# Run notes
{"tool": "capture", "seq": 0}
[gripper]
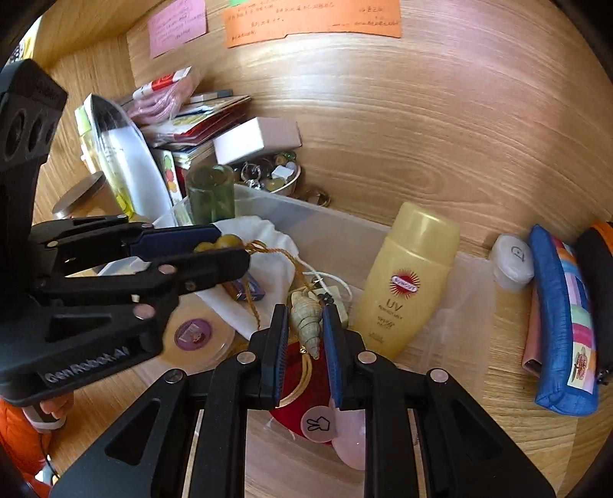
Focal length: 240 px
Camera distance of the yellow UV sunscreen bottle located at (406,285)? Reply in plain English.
5 in from the camera.
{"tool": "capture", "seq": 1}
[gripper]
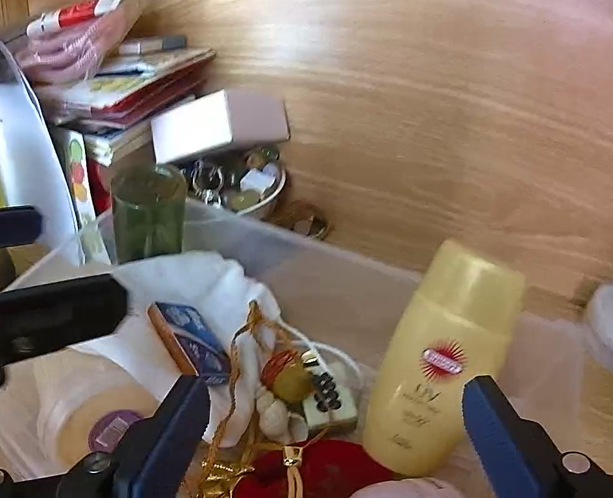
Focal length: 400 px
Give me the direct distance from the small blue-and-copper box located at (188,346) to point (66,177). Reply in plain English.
roughly 7 in
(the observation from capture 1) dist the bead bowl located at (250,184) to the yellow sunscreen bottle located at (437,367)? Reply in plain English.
Approximately 7 in.
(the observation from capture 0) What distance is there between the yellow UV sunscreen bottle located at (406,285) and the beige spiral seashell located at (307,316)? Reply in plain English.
It comes to 2 in.
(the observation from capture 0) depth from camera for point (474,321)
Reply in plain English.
About 6 in.
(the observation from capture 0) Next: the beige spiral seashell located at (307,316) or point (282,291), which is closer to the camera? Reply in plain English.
The beige spiral seashell located at (307,316), by the look of it.
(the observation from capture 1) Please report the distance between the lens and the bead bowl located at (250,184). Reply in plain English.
Its depth is about 11 in.
